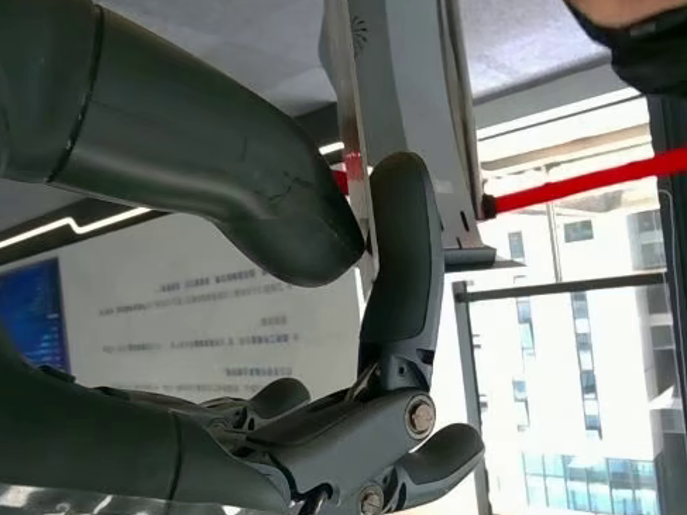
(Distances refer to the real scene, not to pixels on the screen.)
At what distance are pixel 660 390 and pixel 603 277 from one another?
701 mm

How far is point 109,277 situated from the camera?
433.2cm

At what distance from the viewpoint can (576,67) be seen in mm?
3088

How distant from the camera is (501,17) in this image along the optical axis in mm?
2464

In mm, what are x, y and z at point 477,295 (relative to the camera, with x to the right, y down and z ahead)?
(892, 255, 3991)

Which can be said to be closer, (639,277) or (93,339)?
(639,277)

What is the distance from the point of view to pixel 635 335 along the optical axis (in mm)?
3334

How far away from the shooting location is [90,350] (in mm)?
4367

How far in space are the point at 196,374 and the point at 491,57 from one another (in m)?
2.442

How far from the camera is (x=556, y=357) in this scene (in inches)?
142.73

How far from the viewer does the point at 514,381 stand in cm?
379.5

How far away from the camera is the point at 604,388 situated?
3.432 metres

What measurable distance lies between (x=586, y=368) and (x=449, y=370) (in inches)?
32.39

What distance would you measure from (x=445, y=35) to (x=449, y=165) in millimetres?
361

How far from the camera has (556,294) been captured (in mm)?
3635

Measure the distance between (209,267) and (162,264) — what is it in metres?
0.435

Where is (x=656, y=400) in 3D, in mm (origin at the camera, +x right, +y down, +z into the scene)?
(1743, 792, 3251)

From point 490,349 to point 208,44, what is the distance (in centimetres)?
255.4

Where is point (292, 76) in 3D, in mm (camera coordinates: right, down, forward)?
(-222, -802, 2764)
